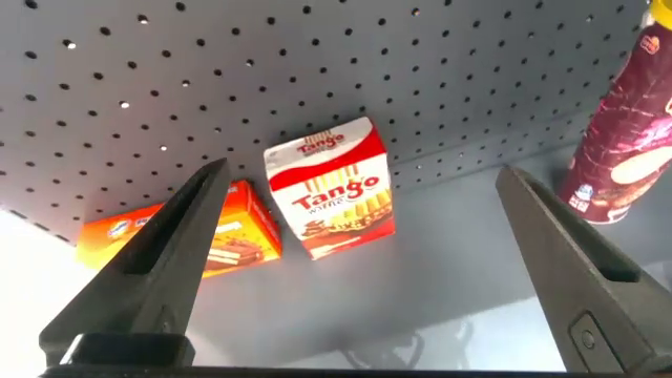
Query: Does the spot at x=45, y=198 appear deeper in the image than the spot at x=163, y=254? True or false?
Result: true
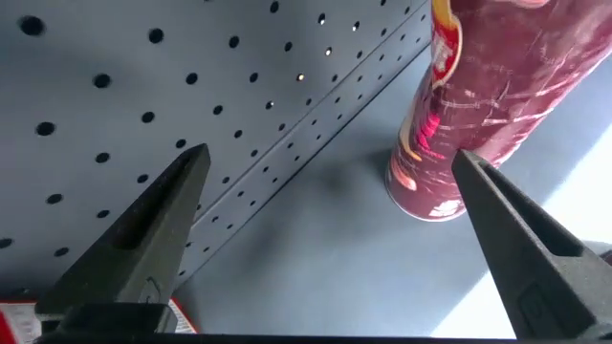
Query: Does the spot at x=60, y=310 appear deeper in the image than the spot at x=257, y=306? True or false?
Result: false
